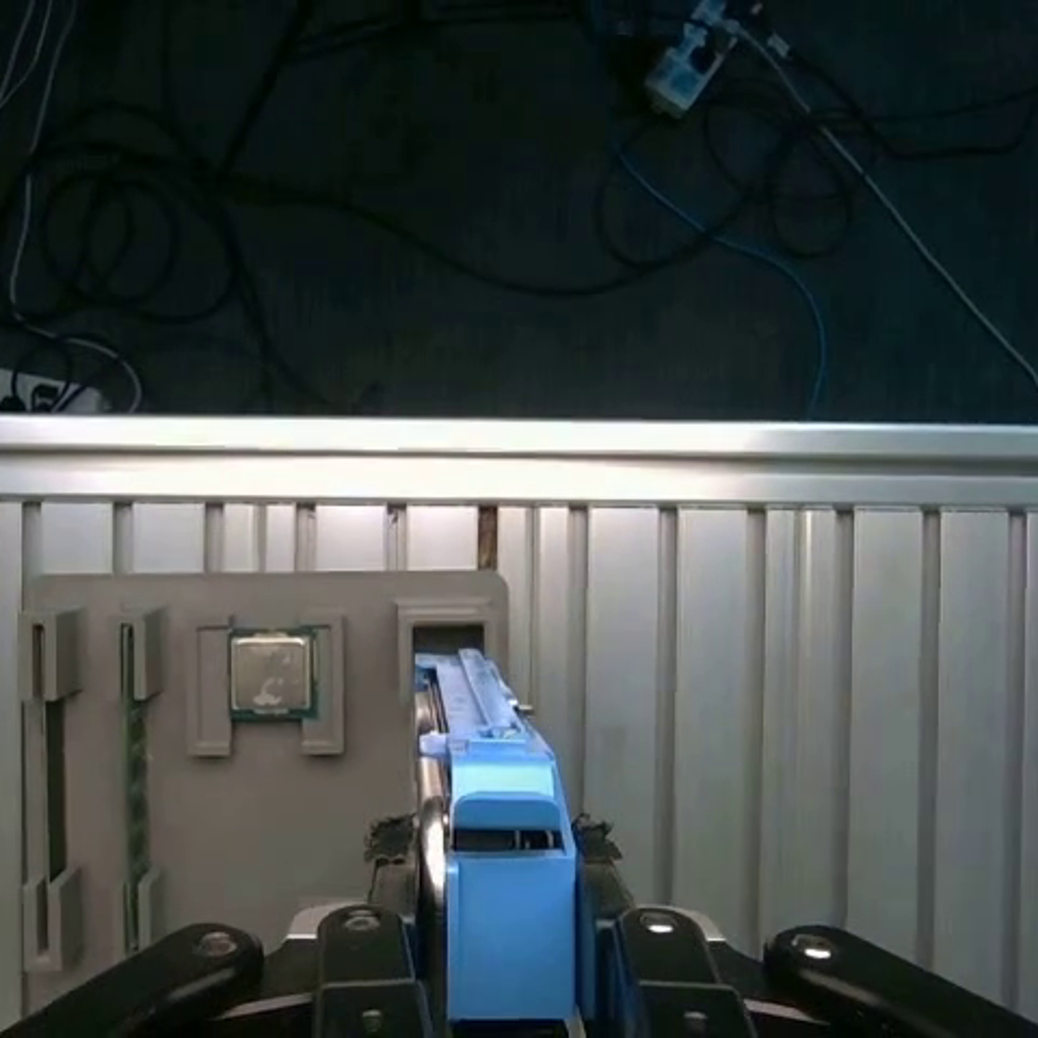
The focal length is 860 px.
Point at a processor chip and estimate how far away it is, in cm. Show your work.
Location: (271, 660)
Edge pixels: (271, 632), (271, 716)
Span in the image = 716 - 632 = 84 px
Real span ≈ 3.5 cm
Depth = focal length · real span / span in the image = 860 · 3.5 / 84 = 35.8 cm
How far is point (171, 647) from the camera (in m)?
0.359
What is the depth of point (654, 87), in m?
1.184
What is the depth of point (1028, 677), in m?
0.379
